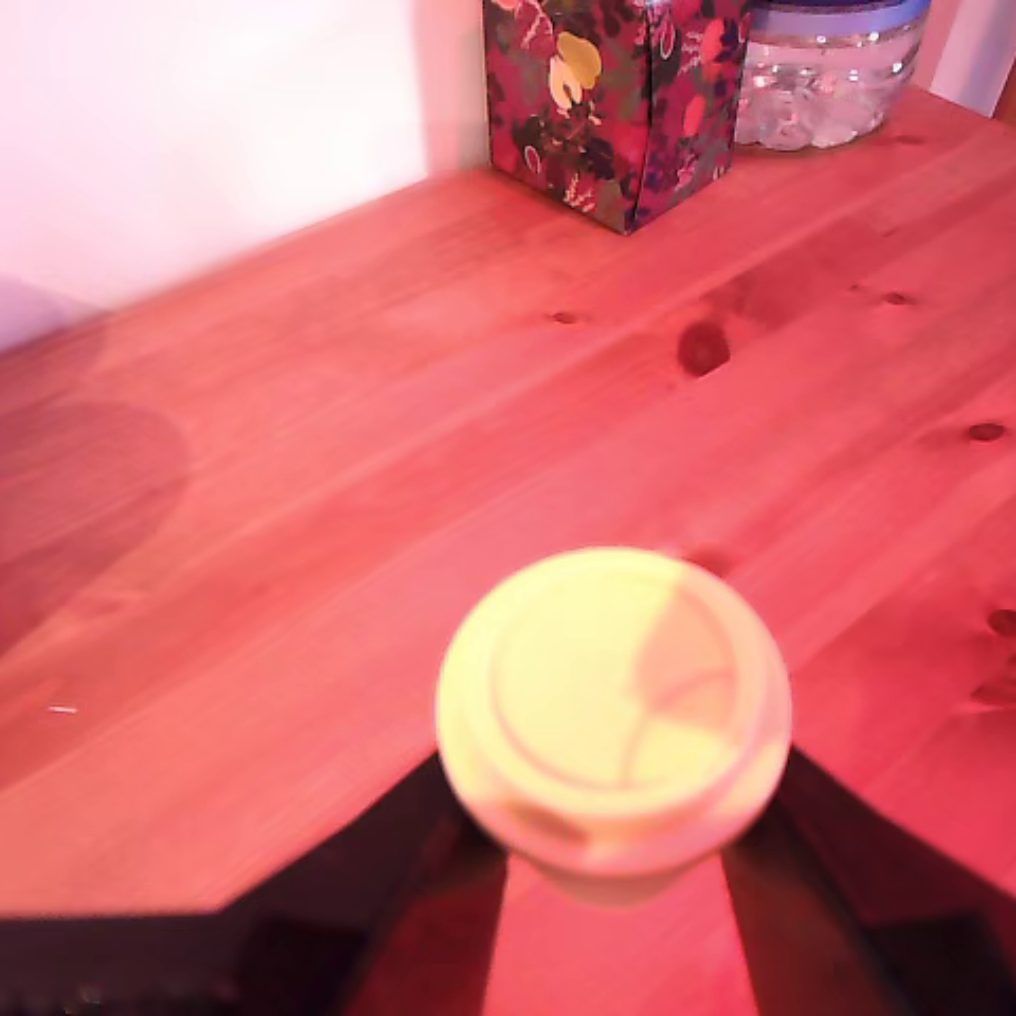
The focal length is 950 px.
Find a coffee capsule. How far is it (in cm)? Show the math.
Pixel: (617, 705)
Opposite edges: (493, 835), (736, 593)
Apparent size = √((736 - 493)² + (835 - 593)²) = 343 px
True size ≈ 3.4 cm
Distance = focal length · true size / apparent size = 950 · 3.4 / 343 = 9.4 cm
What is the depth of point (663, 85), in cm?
50.3
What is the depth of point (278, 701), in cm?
35.1
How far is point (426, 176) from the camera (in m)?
0.613
